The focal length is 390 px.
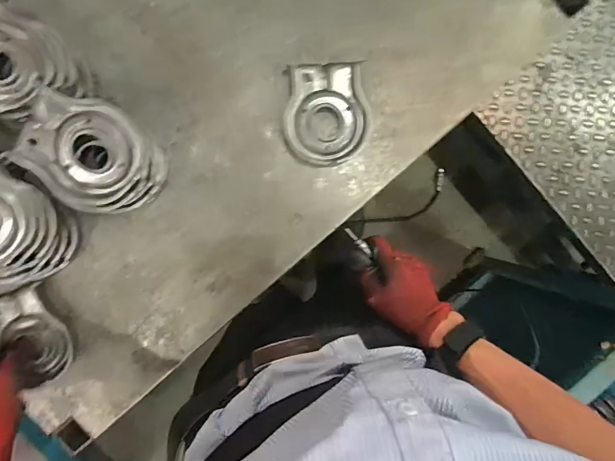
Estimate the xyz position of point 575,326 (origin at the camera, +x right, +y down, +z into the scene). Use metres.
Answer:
(0.532, 0.191, 0.804)

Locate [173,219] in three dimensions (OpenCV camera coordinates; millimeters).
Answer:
(-174, -15, 499)

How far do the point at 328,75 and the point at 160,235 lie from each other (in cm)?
29.4

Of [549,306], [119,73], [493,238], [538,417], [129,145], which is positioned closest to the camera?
[538,417]

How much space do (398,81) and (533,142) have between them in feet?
2.093

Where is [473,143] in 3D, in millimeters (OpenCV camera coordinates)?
(517, -272, 1250)

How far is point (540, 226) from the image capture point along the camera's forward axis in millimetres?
1239

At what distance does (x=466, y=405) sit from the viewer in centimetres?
29.9

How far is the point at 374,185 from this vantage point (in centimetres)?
51.4

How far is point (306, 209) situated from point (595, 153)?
2.919 ft

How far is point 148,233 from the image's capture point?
49.7 centimetres

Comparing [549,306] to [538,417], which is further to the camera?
[549,306]

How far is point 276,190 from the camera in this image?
0.501 metres

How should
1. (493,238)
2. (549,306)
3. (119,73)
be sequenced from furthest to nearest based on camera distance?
1. (493,238)
2. (549,306)
3. (119,73)

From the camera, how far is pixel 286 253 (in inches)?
19.99

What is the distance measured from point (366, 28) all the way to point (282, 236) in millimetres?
281

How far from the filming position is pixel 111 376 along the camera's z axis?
0.499m

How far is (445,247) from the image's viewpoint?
52.49 inches

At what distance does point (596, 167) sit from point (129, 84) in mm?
1079

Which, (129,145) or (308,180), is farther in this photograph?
(308,180)

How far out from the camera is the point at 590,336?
77.2 cm

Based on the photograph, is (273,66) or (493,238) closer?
(273,66)

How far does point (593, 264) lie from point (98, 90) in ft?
3.892
